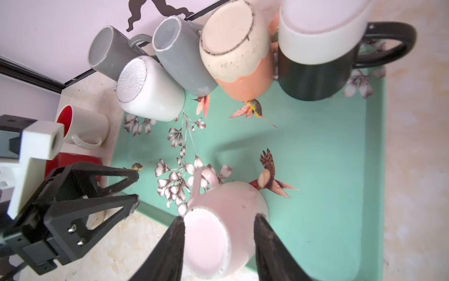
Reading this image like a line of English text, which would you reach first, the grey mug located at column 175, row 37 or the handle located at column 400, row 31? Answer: The grey mug.
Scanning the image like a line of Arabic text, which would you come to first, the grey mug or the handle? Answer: The handle.
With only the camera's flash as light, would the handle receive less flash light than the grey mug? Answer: No.
